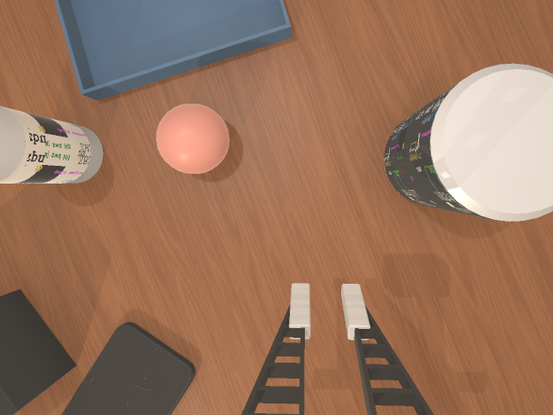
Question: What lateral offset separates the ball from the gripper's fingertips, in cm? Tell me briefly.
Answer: My estimate is 8.5 cm to the left.

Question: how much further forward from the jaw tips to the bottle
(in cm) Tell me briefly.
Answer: 6.5 cm ahead.

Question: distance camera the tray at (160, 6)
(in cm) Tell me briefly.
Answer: Estimated at 26.6 cm.

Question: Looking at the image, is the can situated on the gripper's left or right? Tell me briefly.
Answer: Right, that's it.

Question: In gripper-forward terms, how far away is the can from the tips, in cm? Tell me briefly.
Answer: Roughly 1.8 cm.

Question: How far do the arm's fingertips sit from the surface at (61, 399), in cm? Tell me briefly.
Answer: About 27.4 cm straight-line.

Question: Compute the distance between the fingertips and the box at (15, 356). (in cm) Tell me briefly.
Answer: Around 24.6 cm to the box.

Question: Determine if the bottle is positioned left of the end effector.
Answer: Yes

